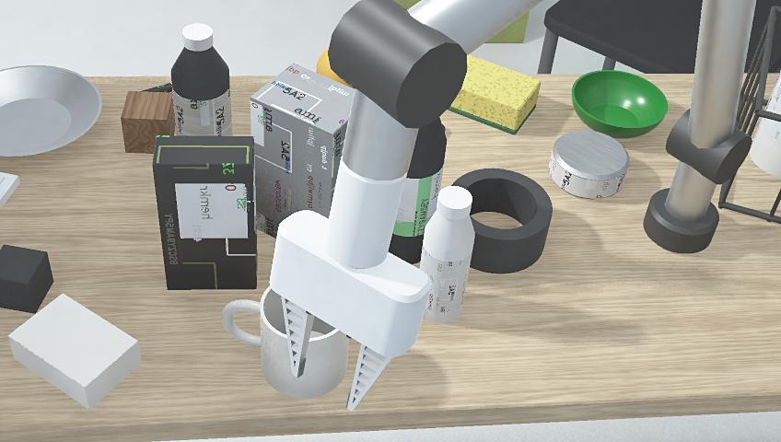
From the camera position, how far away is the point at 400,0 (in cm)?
265.3

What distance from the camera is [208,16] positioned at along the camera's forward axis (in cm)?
278.2

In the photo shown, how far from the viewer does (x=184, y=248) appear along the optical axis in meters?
0.937

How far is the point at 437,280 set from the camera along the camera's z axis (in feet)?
3.050

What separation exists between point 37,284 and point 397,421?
35.3 centimetres

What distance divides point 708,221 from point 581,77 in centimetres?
26.0

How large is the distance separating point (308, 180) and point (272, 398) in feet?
0.671

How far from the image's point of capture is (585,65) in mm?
2734

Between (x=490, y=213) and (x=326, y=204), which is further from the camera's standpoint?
(x=490, y=213)

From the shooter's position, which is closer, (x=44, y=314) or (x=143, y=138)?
(x=44, y=314)

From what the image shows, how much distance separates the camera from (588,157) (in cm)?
110.9

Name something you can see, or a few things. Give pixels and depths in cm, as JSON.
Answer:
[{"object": "block", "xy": [146, 120], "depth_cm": 108.5}]

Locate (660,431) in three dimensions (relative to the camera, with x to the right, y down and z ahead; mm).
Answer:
(500, 389, 1882)

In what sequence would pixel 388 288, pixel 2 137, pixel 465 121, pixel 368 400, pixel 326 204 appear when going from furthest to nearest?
pixel 465 121, pixel 2 137, pixel 326 204, pixel 368 400, pixel 388 288

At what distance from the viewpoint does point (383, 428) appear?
2.975ft

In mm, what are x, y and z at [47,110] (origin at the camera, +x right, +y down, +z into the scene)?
(-389, -125, 1152)

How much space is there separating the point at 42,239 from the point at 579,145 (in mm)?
575

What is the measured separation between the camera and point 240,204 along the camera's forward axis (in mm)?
905
